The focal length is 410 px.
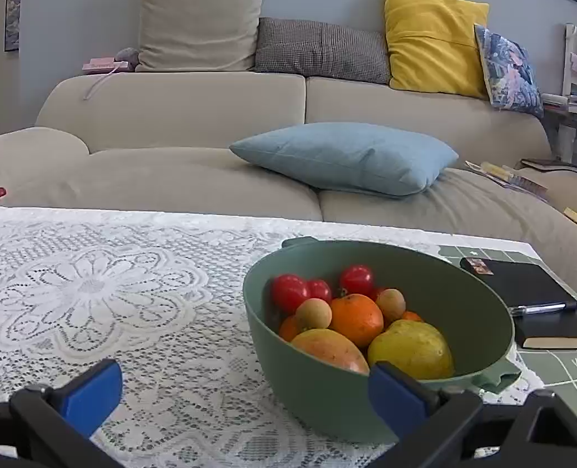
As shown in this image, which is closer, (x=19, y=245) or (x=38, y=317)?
(x=38, y=317)

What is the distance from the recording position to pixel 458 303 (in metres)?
0.33

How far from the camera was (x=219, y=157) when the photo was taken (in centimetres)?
105.2

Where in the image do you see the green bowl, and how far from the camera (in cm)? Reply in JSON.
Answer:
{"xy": [463, 275], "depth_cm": 33.1}

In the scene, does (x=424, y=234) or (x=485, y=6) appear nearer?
(x=424, y=234)

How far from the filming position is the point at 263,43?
55.19 inches

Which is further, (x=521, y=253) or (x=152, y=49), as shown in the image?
(x=152, y=49)

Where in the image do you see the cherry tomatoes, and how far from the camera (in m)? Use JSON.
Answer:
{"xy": [289, 290], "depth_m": 0.321}

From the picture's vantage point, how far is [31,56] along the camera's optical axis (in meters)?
1.43

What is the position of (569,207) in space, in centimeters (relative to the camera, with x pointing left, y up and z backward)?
(-80.7, 9.1, -99.3)

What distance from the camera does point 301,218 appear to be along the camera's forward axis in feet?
2.54

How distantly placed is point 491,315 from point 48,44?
1836mm

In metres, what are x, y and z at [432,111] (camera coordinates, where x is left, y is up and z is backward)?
(-0.515, 0.437, -1.372)

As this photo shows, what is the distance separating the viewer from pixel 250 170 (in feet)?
3.10

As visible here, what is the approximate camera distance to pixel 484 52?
52.81 inches

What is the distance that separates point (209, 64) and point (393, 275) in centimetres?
125.7

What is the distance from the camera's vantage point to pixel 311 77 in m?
1.40

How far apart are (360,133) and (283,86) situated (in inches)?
23.17

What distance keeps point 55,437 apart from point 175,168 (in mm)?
911
